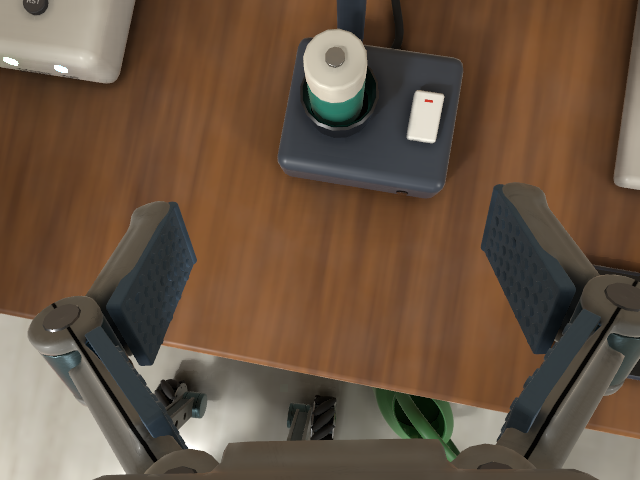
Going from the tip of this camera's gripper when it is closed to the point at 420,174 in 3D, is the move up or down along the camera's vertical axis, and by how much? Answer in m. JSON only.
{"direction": "up", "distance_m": 0.035}

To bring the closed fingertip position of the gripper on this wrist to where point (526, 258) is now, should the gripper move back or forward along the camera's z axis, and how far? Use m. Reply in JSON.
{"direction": "back", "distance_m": 0.029}

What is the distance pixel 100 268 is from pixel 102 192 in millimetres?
56

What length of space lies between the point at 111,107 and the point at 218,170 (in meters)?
0.10

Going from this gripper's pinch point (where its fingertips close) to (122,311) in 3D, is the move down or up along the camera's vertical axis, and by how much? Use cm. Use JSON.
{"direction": "down", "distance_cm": 2.2}

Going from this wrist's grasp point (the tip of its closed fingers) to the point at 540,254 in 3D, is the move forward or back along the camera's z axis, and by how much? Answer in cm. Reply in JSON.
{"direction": "back", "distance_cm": 3.6}

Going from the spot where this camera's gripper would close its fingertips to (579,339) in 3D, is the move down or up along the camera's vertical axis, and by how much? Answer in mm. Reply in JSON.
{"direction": "down", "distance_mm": 25}

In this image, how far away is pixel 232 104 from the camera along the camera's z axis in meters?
0.31

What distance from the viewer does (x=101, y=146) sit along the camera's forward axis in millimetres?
312

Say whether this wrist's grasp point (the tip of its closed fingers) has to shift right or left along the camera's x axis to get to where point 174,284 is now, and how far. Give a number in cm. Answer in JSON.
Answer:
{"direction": "left", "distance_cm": 4.8}

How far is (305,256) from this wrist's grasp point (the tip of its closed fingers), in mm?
164

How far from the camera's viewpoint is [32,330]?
92mm

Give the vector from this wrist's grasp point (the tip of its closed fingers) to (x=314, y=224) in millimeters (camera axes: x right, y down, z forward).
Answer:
(-8, -6, 163)

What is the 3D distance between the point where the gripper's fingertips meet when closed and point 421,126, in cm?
15.0

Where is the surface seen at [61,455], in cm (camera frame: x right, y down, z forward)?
(-68.9, 57.4, 112.1)

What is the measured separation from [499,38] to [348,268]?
0.20 meters

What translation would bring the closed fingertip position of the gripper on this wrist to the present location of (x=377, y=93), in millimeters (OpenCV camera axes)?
(29, -80, 111)

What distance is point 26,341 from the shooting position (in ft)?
3.77

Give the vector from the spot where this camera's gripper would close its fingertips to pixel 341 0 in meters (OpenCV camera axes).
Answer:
(0.007, -0.120, 0.084)

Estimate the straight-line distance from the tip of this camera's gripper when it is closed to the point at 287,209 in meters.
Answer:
0.17
